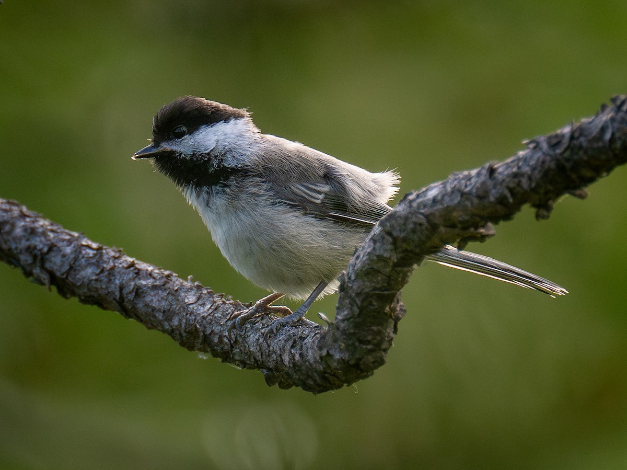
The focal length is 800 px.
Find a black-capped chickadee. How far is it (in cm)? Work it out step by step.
Pixel: (283, 203)
Edges: (151, 143), (562, 294)
Size in pixels = sqrt((562 - 151)^2 + (294 - 143)^2) = 438 px
Real size ≈ 12.1 cm
Distance = focal length * real size / size in pixels = 800 * 12.1 / 438 = 22.1 cm
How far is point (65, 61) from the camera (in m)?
0.20
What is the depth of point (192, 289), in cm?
20.2
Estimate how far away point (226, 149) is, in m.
0.23
